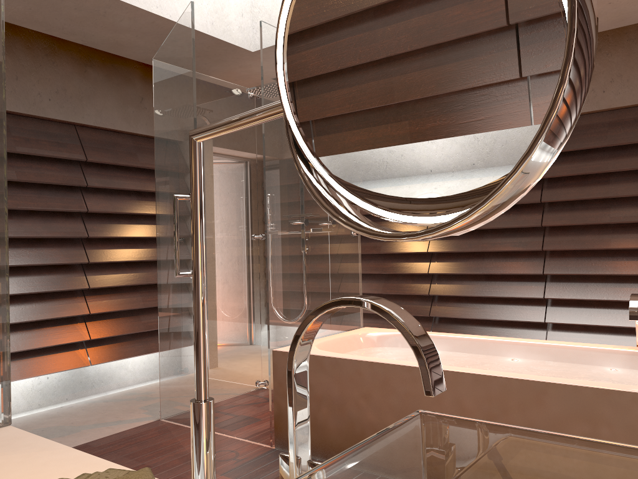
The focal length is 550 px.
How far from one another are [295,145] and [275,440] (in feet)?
8.87

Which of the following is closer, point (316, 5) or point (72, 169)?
point (316, 5)

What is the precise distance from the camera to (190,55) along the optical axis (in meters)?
2.64

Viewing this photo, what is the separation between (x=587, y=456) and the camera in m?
0.56

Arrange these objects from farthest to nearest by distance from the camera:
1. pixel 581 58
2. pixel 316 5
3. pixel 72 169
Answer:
pixel 72 169 > pixel 316 5 > pixel 581 58

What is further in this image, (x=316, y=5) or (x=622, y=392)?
(x=622, y=392)

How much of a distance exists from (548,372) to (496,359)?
34 cm

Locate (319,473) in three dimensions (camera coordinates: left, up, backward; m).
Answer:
(0.00, -0.21, -0.50)

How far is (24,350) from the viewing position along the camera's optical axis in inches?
146

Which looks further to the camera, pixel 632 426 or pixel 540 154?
pixel 632 426

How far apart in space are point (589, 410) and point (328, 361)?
1.13 meters

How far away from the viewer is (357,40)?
299 mm

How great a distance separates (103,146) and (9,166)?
75 cm

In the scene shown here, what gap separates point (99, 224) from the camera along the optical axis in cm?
423

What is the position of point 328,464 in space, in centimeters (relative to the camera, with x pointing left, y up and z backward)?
(-1, -21, -51)

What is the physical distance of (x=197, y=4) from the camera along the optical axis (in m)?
3.73

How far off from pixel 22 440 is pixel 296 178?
2.07 m

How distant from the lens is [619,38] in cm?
409

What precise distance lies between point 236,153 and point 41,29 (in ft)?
4.88

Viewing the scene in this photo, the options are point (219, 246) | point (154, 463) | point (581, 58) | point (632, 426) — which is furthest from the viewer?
point (219, 246)

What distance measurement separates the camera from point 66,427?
10.7 ft

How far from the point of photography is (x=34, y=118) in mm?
3955

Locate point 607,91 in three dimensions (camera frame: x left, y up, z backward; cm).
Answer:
(-216, 110, -414)
